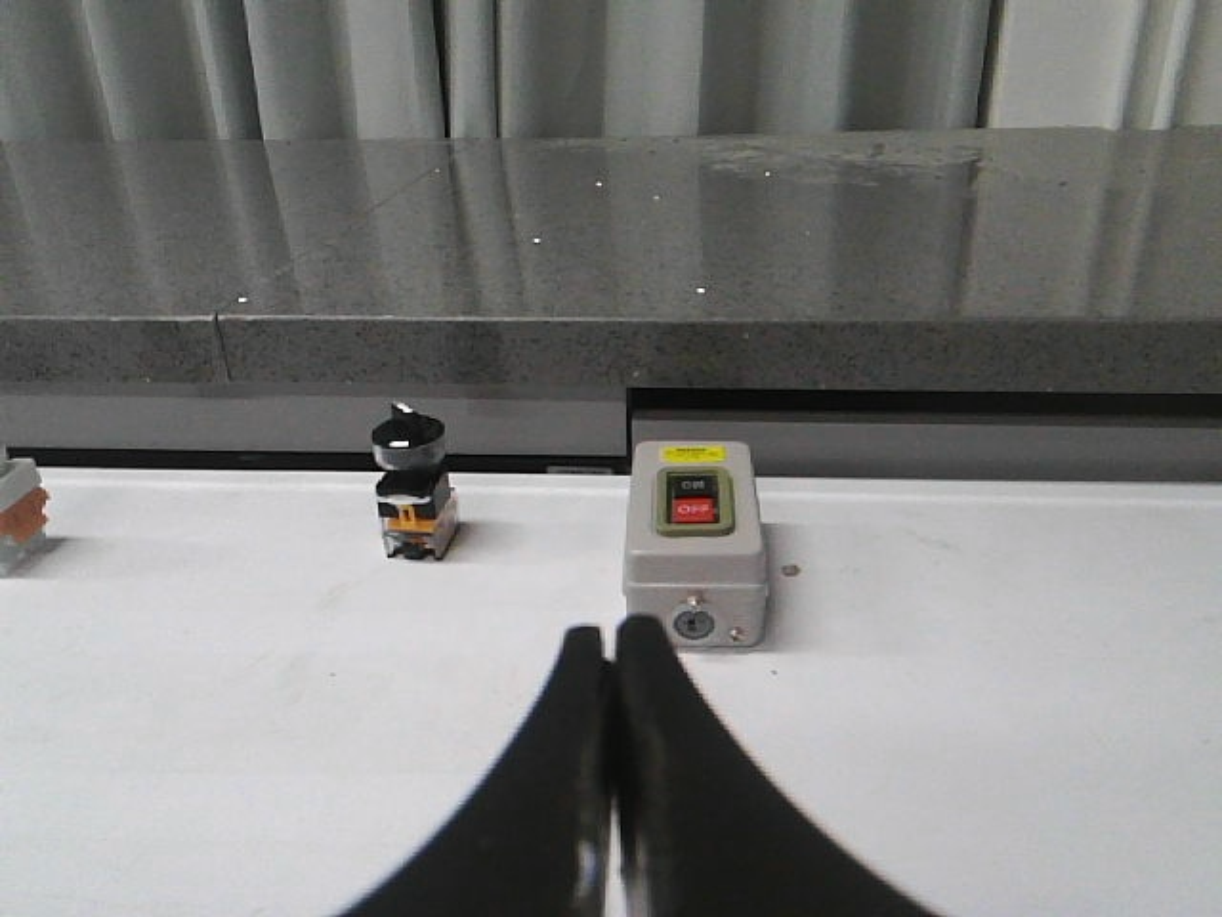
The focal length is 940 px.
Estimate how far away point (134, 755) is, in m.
0.353
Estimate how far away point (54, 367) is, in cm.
53.3
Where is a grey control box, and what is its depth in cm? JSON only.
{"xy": [694, 545], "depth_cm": 38.1}
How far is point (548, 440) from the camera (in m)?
0.543
